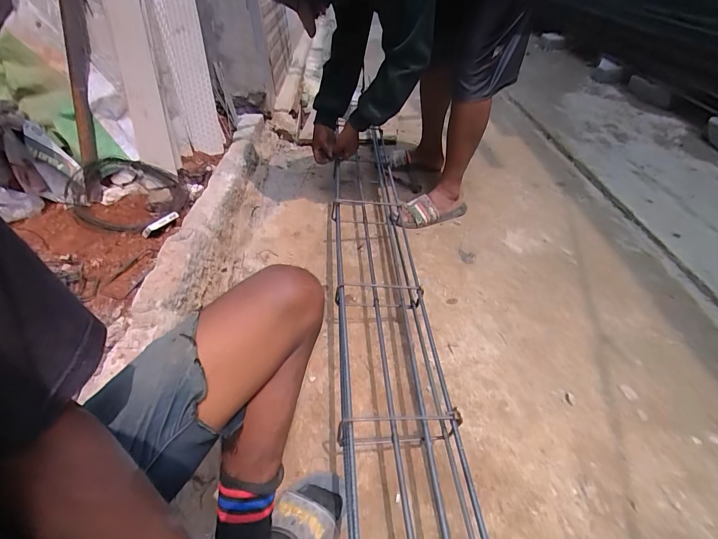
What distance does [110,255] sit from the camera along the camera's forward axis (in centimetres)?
92.1

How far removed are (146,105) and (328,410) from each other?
3.948 feet

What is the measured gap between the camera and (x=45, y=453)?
0.286 m

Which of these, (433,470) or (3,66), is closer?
(433,470)

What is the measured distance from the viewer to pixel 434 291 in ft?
3.290

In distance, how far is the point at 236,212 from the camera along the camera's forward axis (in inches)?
44.71

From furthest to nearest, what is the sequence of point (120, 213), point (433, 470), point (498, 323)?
point (120, 213)
point (498, 323)
point (433, 470)

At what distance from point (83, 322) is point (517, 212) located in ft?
4.009

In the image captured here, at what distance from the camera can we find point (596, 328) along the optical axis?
89.0cm

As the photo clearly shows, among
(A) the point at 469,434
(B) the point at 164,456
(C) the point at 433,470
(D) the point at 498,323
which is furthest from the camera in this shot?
(D) the point at 498,323

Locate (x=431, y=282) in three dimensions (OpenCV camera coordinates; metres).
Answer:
(0.200, 0.035, 1.026)

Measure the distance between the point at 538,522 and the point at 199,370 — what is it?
59.3 cm

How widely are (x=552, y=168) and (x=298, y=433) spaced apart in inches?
53.24

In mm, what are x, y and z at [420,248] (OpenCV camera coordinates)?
(182, -63, 1115)

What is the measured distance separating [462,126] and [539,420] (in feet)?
2.568

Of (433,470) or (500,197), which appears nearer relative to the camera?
(433,470)

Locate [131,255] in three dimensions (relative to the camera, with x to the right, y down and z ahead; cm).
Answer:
(-56.6, -3.4, 92.8)

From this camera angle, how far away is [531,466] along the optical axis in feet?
2.199

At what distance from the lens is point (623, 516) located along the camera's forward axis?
0.614 metres

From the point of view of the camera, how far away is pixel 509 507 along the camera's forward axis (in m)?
0.628

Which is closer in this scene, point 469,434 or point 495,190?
point 469,434

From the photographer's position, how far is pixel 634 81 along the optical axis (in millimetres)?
1965

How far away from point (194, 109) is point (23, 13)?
1.992 ft
